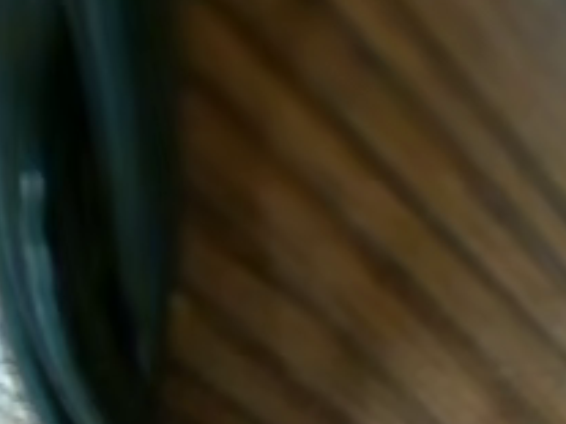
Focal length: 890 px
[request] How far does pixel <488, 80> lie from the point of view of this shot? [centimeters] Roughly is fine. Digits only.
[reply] 6
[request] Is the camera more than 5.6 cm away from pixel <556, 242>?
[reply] yes
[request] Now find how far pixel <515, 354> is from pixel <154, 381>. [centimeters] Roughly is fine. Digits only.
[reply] 3
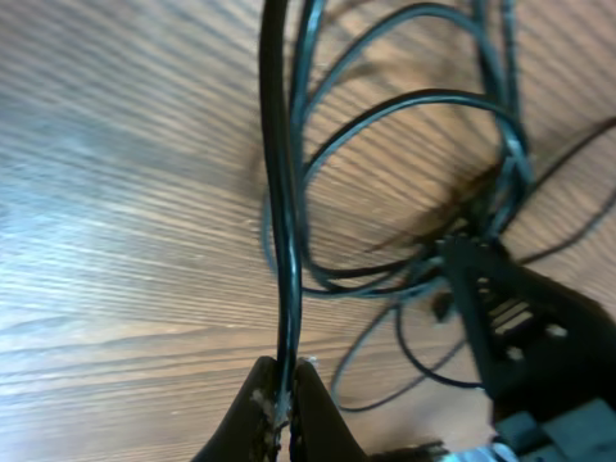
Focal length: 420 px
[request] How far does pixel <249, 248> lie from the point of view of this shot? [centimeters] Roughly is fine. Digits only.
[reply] 20
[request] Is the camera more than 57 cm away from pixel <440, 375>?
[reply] no
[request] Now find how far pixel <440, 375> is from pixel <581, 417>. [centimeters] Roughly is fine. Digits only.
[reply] 25
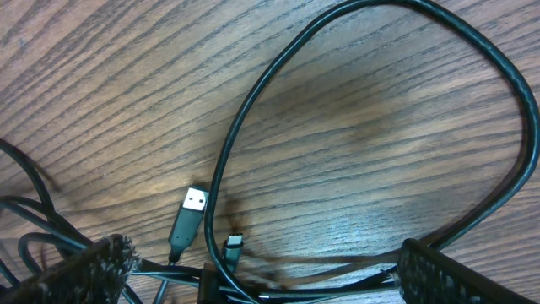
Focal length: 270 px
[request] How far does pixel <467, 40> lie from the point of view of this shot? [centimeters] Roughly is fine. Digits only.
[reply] 12
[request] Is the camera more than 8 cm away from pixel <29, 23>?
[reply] yes
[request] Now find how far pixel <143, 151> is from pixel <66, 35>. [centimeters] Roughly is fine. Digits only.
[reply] 8
